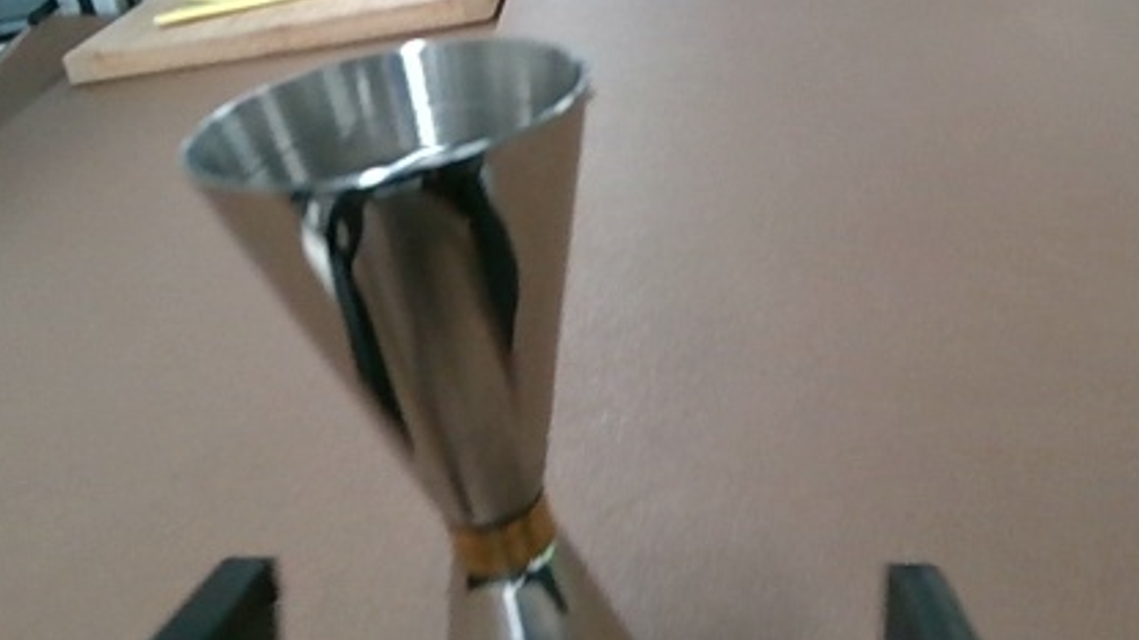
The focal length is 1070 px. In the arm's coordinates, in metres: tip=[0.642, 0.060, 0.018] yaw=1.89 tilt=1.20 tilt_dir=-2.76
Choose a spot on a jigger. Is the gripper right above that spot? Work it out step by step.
Jigger: pixel (396, 185)
Spot straight below the gripper: (585, 584)
Error right in the picture ≈ -0.005 m
Error up in the picture ≈ -0.015 m (measured parallel to the ground, though from here the point appears above the landing spot)
Picture right, in the arm's axes = (cos(yaw), sin(yaw)) = (cos(1.89), sin(1.89)) = (-0.314, 0.949)
Picture up, in the arm's axes = (-sin(yaw), cos(yaw)) = (-0.949, -0.314)
Move = error right · picture right + error up · picture up = -0.005 · (-0.314, 0.949) + (-0.015) · (-0.949, -0.314) = (0.016, 0.000) m
New position = tip + move = (0.642, 0.060) + (0.016, 0.000) = (0.658, 0.060) m
Length of the move = √(0.016² + 0.000²) = 0.016 m
Lined up (within 0.02 m)? 0.016 < 0.02, so yes
